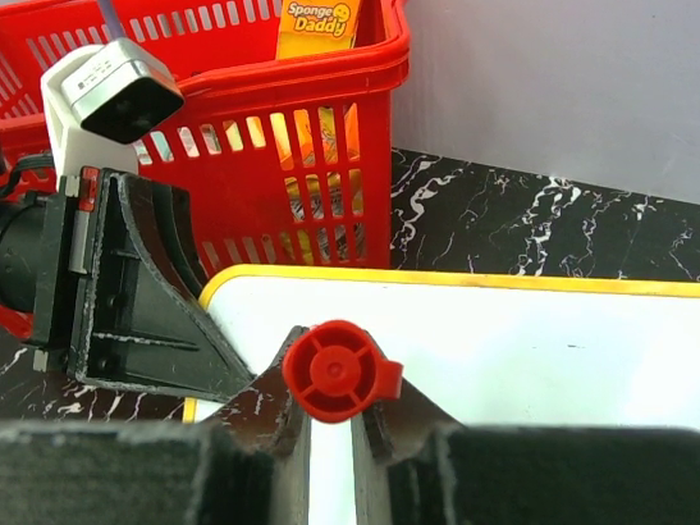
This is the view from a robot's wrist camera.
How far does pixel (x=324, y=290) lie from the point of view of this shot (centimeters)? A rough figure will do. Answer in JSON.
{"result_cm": 23}
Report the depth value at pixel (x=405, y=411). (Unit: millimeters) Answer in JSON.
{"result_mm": 85}
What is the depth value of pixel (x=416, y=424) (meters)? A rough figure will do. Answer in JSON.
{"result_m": 0.08}
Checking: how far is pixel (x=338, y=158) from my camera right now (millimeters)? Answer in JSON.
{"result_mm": 340}
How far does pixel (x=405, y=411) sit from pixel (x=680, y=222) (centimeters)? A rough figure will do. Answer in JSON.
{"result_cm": 51}
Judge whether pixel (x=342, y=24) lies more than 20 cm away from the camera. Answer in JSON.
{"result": true}
